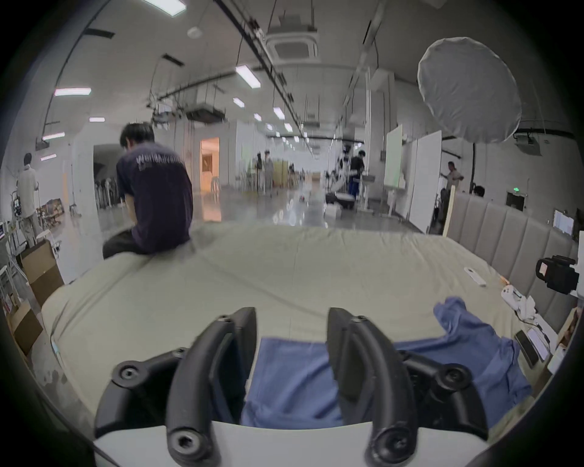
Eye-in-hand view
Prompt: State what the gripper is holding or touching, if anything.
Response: Nothing that can be seen; its fingers are open.

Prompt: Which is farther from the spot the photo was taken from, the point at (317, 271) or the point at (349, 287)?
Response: When the point at (317, 271) and the point at (349, 287) are compared by camera distance, the farther is the point at (317, 271).

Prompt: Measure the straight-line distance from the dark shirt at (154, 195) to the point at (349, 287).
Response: The straight-line distance between the dark shirt at (154, 195) and the point at (349, 287) is 82.1 centimeters.

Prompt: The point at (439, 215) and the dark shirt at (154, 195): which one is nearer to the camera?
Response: Between the point at (439, 215) and the dark shirt at (154, 195), the lens is nearest to the dark shirt at (154, 195).

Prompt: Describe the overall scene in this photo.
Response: A bed with a pale greenish-beige sheet and a padded grey headboard stands in a large, bright industrial-style room with a shiny floor and ceiling lights. A person in a dark shirt sits on the far left edge of the bed facing away, and a crumpled blue cloth lies on the near side behind the black gripper fingers. Other people and equipment are visible in the background, along with a large round panel at the upper right.

